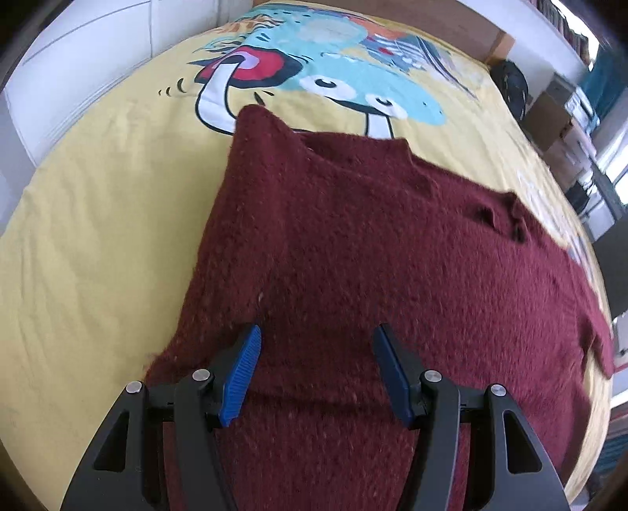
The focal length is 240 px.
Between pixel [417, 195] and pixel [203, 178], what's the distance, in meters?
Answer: about 0.167 meters
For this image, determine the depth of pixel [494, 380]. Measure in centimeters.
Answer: about 11.6 centimeters
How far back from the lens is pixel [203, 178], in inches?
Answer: about 6.6 inches
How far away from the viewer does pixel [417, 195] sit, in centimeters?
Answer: about 16.8 centimeters
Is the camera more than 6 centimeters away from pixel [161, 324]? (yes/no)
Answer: yes
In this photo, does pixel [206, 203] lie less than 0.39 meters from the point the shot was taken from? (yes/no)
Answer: yes
